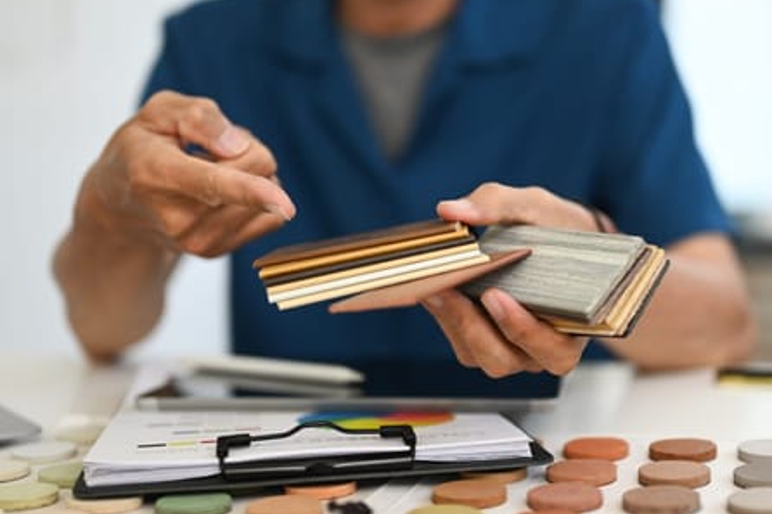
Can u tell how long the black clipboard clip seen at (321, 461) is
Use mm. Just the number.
98
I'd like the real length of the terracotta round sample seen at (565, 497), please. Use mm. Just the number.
36
